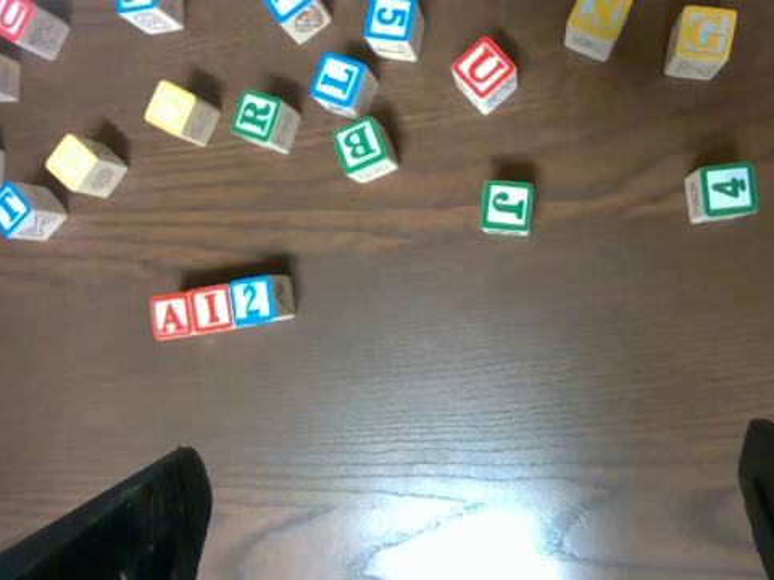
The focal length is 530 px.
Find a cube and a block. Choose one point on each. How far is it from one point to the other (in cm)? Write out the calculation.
Cube: pixel (87, 168), depth ≈ 36.0 cm
Block: pixel (705, 26), depth ≈ 30.4 cm
Offset in the image plane ≈ 40.8 cm
Depth offset = 36.0 - 30.4 = 5.6 cm
Distance = √(offset in the image plane² + depth offset²) = √(40.8² + 5.6²) = 41.2 cm
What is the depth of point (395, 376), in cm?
36.2
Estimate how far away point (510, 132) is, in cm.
35.0
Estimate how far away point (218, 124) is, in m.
0.379
